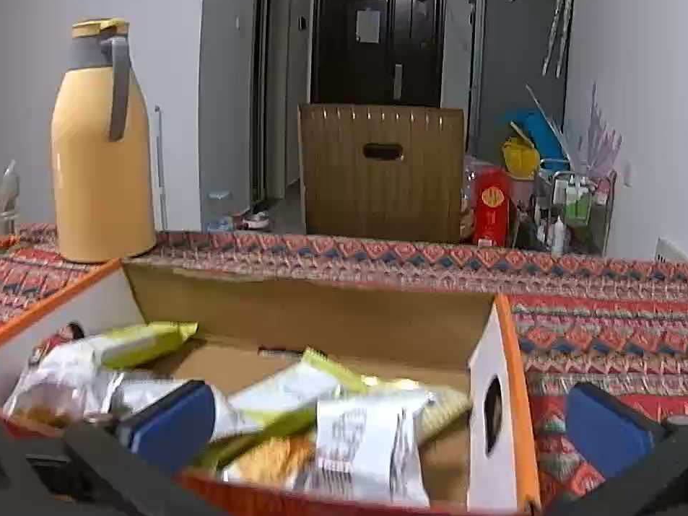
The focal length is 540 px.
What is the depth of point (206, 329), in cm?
43.3
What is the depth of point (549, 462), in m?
0.312
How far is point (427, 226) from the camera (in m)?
1.258
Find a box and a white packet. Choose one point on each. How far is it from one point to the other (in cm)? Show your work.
Box: at (447, 338), depth ≈ 40.7 cm
White packet: at (367, 436), depth ≈ 26.5 cm
Gap in the image plane ≈ 6.3 cm
Depth gap = 40.7 − 26.5 = 14.2 cm
Total distance = √(gap in the image plane² + depth gap²) = √(6.3² + 14.2²) = 15.5 cm
